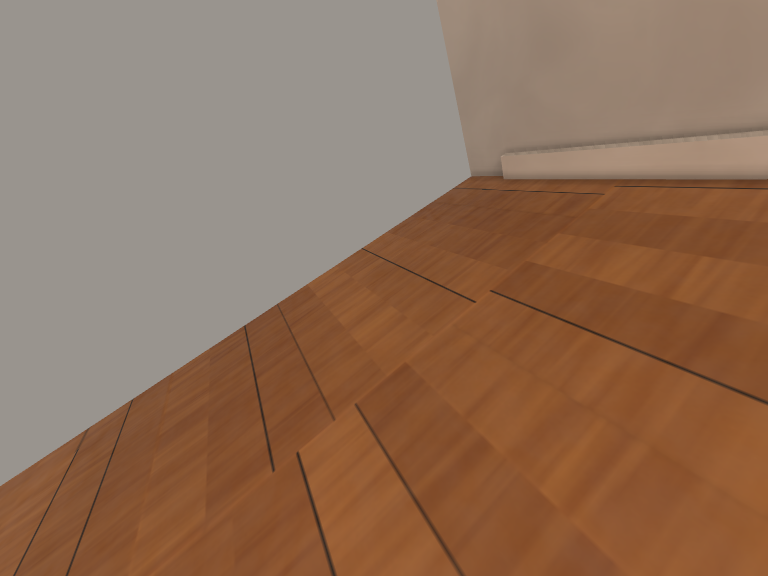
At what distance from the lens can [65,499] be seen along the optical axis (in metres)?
0.62

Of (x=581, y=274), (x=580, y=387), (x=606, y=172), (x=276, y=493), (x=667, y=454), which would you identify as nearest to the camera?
(x=667, y=454)

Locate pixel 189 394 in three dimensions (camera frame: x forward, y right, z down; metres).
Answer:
(0.760, -0.550, 0.301)

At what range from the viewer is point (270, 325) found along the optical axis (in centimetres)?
88.9

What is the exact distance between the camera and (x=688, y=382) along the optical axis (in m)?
0.35

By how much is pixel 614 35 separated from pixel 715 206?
0.47m

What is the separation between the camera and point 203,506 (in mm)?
480

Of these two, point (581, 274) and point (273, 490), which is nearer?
point (273, 490)

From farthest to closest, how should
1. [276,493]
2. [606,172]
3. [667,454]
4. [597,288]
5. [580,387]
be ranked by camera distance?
1. [606,172]
2. [597,288]
3. [276,493]
4. [580,387]
5. [667,454]

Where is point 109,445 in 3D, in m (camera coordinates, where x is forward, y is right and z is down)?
(0.718, -0.733, 0.420)

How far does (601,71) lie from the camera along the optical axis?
0.70 meters

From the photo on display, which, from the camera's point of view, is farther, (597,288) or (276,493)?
(597,288)

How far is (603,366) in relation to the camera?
0.41 m

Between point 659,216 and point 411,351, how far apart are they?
2.089 feet

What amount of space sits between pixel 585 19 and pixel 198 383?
1.42 m

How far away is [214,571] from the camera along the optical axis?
15.49 inches

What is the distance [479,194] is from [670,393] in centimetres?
87.7

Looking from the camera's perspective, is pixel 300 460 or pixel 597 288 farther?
pixel 597 288

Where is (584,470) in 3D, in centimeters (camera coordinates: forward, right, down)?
(32.7, 24.4, 22.2)

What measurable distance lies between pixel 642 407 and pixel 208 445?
78.1 centimetres

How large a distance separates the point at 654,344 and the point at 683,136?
1.987 ft

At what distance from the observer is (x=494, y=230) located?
821 millimetres

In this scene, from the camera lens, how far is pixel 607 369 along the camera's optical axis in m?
0.40
